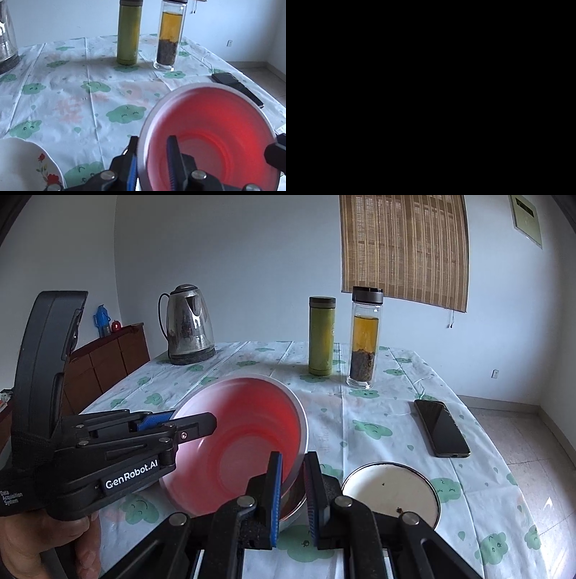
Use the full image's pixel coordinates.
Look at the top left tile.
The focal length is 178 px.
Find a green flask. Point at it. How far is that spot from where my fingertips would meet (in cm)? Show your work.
Where the fingertips would meet: at (153, 142), depth ~ 13.1 cm
Green flask: at (129, 30), depth ~ 43.1 cm
Ahead = object depth - fingertip depth = 43.1 - 13.1 = 30.0 cm
Right of the fingertips ~ -6.2 cm
Down from the fingertips ~ -20.4 cm
Straight-line distance = sqrt(ahead**2 + right**2 + down**2) = sqrt(30.0**2 + (-6.2)**2 + (-20.4)**2) = 36.8 cm
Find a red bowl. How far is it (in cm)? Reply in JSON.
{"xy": [214, 148], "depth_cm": 15.9}
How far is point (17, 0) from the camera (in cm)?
111.1
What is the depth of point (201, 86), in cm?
13.7
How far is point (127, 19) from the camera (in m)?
0.415
